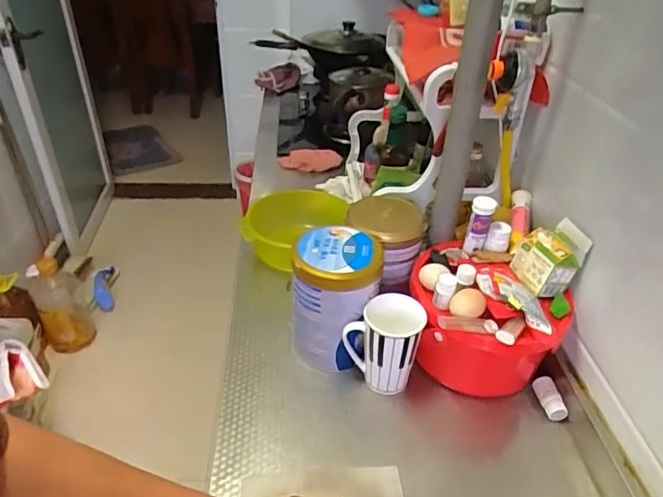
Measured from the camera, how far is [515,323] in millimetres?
673

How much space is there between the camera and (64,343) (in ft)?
6.012

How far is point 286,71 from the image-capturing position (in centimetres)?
205.3

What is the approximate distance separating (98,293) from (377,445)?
1737mm

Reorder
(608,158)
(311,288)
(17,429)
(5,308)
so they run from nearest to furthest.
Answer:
(17,429)
(311,288)
(608,158)
(5,308)

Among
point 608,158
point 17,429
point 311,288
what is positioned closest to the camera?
point 17,429

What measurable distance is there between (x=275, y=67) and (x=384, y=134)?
3.836ft

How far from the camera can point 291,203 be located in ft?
3.382

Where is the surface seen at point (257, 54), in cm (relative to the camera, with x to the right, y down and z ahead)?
(-30.2, -79.4, 206.1)

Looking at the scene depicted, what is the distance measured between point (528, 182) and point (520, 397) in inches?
15.04

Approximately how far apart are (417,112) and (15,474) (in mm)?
1106

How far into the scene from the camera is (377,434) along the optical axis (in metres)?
0.696

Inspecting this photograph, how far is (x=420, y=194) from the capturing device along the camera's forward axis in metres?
0.920

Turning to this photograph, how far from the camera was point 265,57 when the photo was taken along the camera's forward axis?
6.635 feet

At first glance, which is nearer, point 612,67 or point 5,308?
point 612,67

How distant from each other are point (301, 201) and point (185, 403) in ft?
3.719

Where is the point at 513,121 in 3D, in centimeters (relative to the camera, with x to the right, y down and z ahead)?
(29.1, -20.3, 80.3)

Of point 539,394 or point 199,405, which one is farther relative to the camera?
point 199,405

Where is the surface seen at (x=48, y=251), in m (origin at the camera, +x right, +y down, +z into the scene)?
(-1.173, 0.012, 2.085)

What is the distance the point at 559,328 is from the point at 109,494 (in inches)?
22.53

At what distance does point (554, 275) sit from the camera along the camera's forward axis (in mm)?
712

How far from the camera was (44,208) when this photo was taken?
6.743ft

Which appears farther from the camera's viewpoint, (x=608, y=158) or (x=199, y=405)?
(x=199, y=405)
